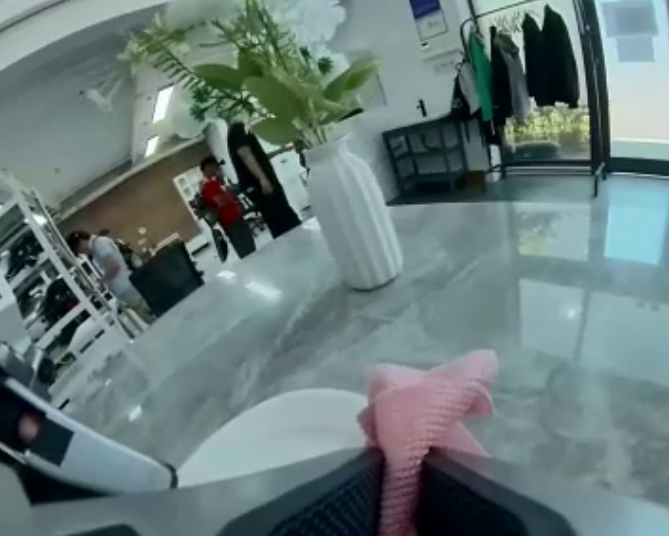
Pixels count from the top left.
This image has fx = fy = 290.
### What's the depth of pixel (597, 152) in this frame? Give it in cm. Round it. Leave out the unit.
172

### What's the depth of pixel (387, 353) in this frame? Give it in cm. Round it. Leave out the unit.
18

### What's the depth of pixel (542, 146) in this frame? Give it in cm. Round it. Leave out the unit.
232

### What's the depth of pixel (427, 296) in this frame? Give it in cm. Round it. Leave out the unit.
21

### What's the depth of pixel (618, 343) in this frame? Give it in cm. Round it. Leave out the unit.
10

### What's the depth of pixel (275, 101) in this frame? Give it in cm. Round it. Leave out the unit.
21

